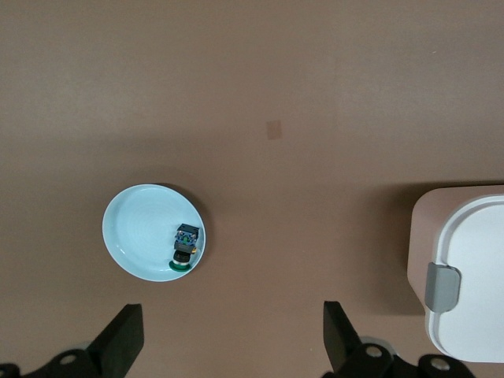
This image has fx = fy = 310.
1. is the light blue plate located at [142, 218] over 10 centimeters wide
Yes.
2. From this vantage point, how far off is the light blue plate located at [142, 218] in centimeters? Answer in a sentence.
It's roughly 54.7 centimeters from the lens.
